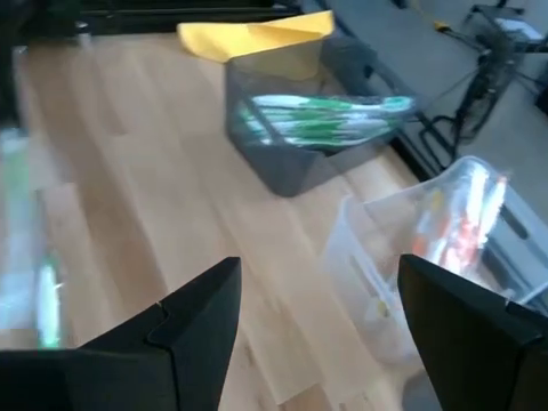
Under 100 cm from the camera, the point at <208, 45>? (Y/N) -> Y
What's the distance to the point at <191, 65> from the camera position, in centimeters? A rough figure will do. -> 48 cm
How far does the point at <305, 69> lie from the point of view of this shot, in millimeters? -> 497 mm
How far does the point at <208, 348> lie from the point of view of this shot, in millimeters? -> 75 mm
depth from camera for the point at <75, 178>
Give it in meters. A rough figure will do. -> 0.35 m
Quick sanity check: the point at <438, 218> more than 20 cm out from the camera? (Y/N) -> Y
